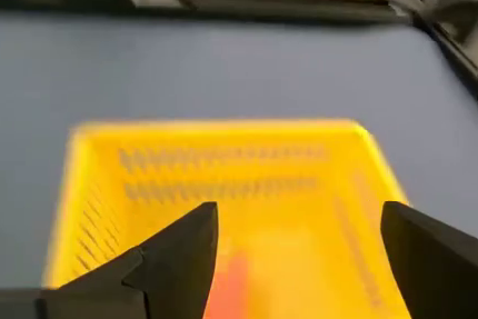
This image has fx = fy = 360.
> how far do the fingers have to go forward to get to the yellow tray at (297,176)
Roughly 10.1 cm ahead of the tips.
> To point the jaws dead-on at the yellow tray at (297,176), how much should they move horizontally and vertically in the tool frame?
It's 0.9 cm right and 3.2 cm down in the gripper's frame.
